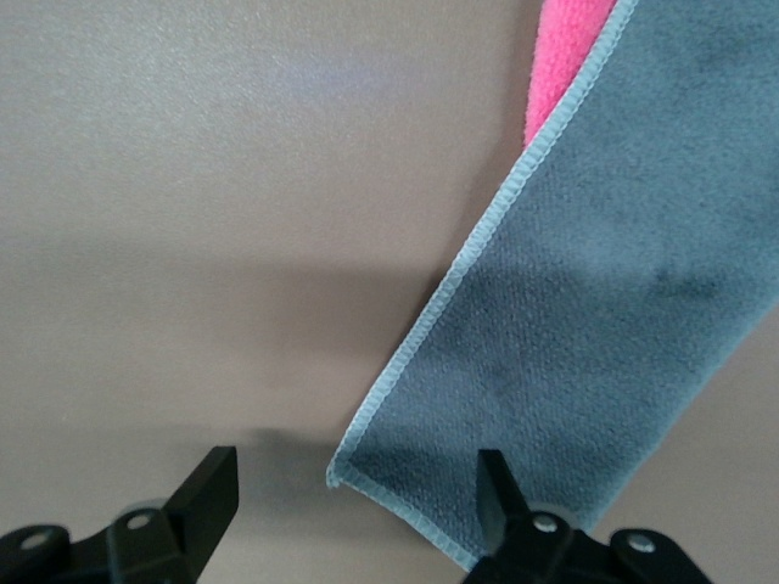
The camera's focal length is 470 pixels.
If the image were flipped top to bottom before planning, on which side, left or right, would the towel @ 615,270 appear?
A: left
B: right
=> B
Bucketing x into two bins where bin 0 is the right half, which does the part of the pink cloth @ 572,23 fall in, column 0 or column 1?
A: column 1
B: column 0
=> B
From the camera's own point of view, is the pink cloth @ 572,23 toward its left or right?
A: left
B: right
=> B
